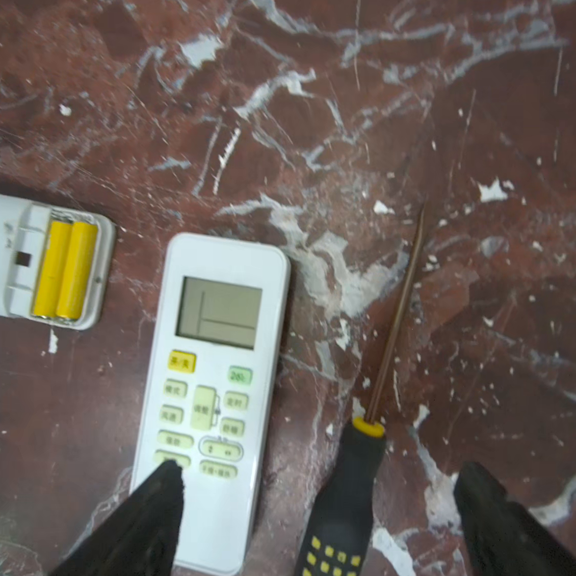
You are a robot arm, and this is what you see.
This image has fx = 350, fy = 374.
In tool coordinates, the vertical delta from the gripper's pointing axis to the screwdriver located at [341, 505] is 50 mm down.
Lining my fingers up with the screwdriver located at [341, 505] takes a sideways move of 12 mm right.
The approach-axis offset between the TCP and the screwdriver located at [341, 505] is 24 mm.
